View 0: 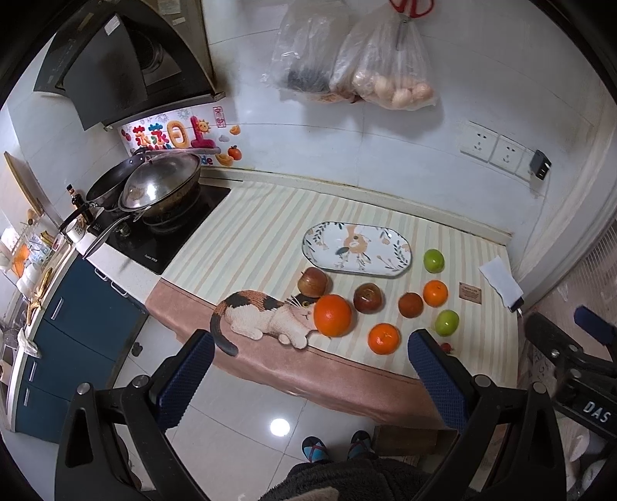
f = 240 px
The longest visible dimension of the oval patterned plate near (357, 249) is 11.2 inches.
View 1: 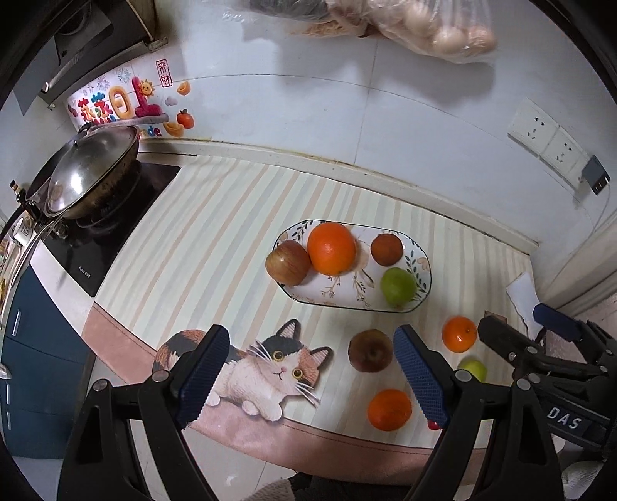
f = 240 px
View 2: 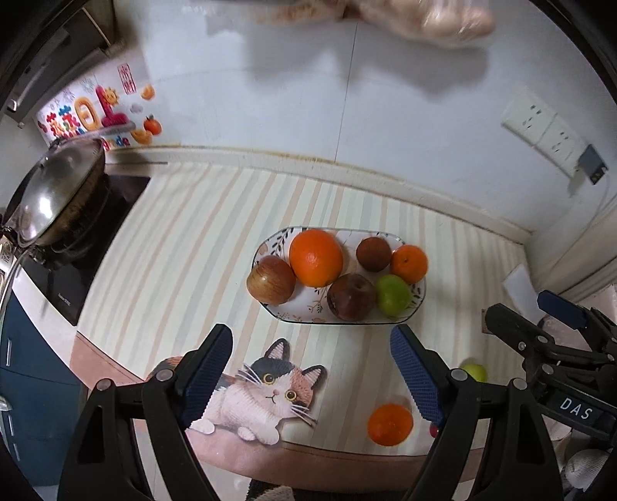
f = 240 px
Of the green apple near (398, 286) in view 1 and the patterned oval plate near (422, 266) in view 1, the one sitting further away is the patterned oval plate.
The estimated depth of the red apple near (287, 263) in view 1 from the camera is 12.9 inches.
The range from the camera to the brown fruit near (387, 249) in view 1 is 14.6 inches.
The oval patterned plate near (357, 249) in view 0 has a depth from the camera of 23.9 inches.
